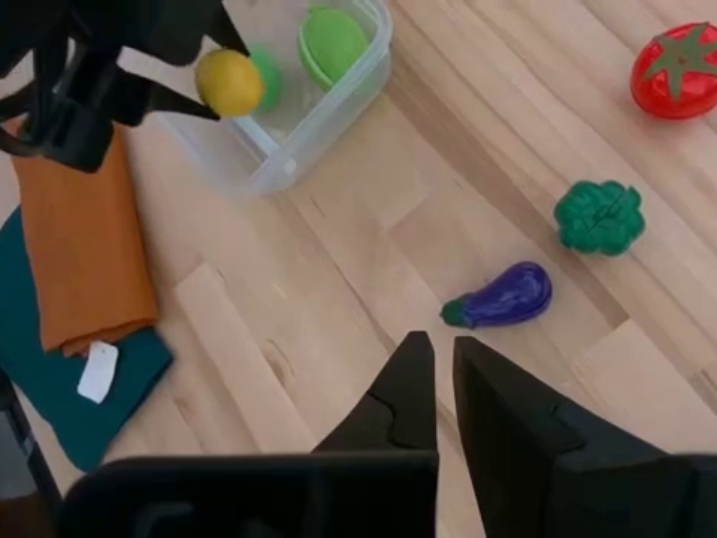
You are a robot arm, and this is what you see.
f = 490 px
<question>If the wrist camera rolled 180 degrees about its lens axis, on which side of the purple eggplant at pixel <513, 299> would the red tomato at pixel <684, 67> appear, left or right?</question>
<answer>left</answer>
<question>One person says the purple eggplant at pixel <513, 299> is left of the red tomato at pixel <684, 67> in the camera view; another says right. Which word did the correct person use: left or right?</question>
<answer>left</answer>
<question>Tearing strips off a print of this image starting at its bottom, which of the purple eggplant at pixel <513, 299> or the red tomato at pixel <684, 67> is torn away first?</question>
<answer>the purple eggplant</answer>
